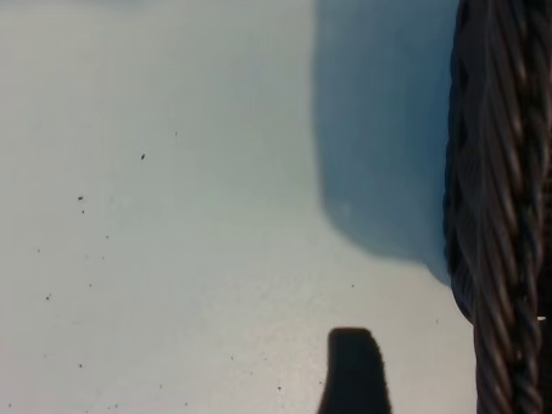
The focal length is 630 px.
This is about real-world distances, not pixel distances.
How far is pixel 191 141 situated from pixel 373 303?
67mm

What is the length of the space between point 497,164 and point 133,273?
93 mm

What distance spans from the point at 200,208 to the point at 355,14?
63mm

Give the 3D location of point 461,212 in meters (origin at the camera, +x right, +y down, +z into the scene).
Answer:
(0.045, 0.001, 0.155)

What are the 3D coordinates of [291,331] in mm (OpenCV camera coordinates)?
(4, 34, 175)

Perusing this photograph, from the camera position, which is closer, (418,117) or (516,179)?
(516,179)

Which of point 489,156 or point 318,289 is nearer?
point 489,156

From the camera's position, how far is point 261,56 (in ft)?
0.507

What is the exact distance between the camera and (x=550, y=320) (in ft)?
0.563

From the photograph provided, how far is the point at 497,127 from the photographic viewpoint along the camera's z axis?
0.117m

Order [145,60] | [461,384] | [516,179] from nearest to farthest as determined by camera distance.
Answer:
[516,179]
[145,60]
[461,384]

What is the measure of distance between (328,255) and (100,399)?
7.2 centimetres

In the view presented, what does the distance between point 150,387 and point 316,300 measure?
0.050 metres

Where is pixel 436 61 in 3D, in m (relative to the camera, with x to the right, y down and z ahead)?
(0.041, -0.038, 0.162)

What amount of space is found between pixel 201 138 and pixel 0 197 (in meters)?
0.051

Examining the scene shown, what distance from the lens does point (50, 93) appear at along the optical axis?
0.148 meters

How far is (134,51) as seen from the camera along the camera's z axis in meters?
0.149

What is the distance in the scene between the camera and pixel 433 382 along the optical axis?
186 mm

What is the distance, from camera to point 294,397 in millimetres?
180

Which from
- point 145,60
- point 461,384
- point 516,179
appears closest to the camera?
point 516,179

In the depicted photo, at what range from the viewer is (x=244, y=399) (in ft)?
0.584

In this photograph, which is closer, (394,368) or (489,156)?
(489,156)

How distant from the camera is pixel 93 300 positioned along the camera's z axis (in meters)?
0.163
